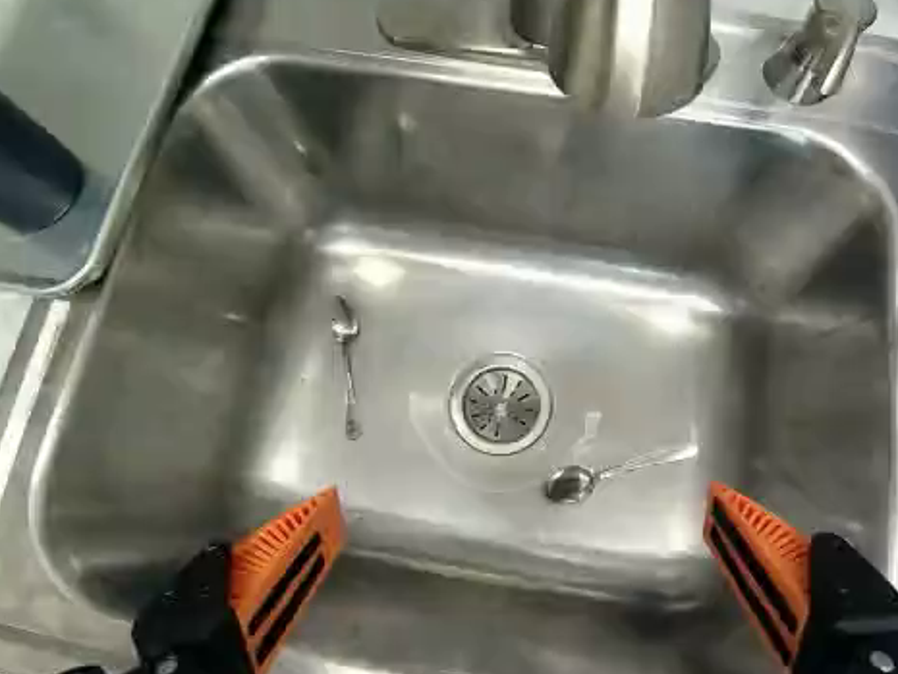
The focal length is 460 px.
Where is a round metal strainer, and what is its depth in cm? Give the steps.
Location: (503, 404)
Edge pixels: (455, 431), (545, 386)
Size in pixels = √((545 - 455)² + (431 - 386)²) = 101 px
Actual size ≈ 11.1 cm
Distance = focal length × actual size / size in pixels = 460 × 11.1 / 101 = 50.6 cm
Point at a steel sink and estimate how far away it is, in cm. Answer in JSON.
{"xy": [657, 364], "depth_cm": 51.8}
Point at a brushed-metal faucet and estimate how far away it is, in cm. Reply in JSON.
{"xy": [628, 6], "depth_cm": 13.2}
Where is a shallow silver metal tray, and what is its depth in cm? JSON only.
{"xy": [165, 103], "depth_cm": 31.9}
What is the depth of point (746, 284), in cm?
48.2
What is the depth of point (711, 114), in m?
0.346
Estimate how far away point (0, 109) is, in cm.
27.0
